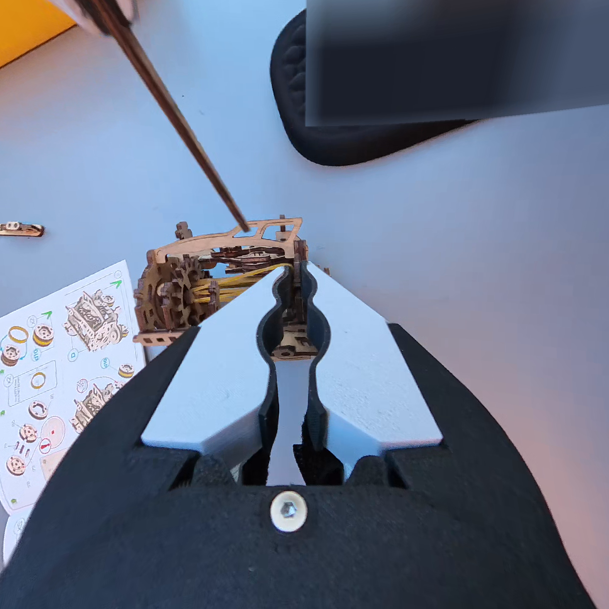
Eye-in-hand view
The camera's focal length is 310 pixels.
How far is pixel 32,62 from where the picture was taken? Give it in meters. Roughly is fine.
Around 0.29 meters

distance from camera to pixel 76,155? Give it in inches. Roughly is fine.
Around 10 inches

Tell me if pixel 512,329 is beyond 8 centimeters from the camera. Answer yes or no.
Yes

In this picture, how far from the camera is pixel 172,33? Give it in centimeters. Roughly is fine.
Around 26 centimeters

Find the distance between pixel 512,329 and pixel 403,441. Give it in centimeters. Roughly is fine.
Around 15 centimeters

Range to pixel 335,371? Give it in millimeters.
Around 81 millimeters

